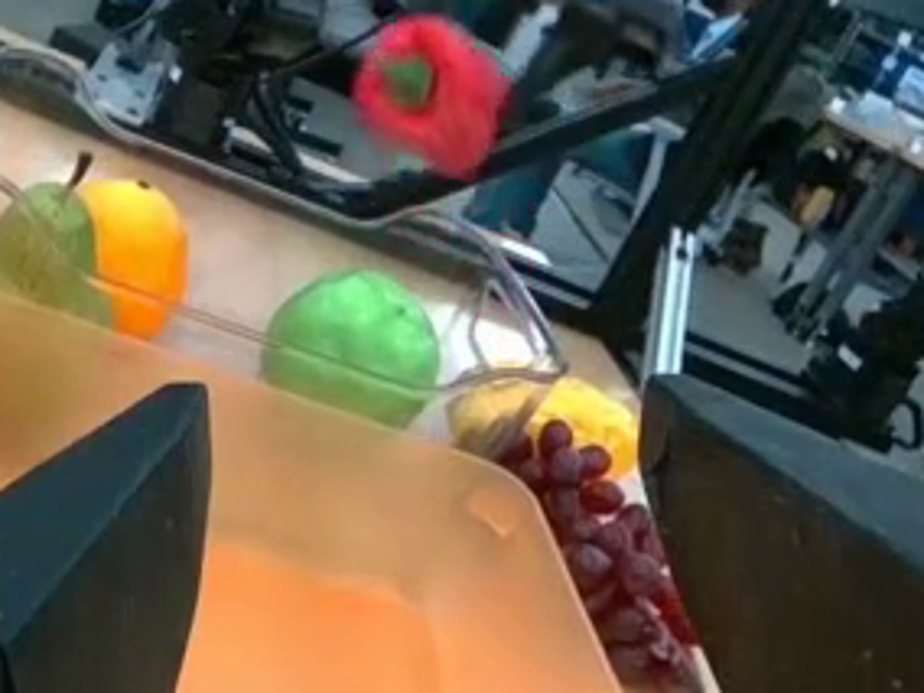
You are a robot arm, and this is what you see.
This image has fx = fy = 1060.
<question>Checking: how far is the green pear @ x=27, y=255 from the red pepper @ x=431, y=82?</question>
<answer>20.6 centimetres</answer>
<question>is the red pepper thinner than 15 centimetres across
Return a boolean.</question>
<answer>True</answer>
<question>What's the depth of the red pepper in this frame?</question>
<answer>48.4 centimetres</answer>
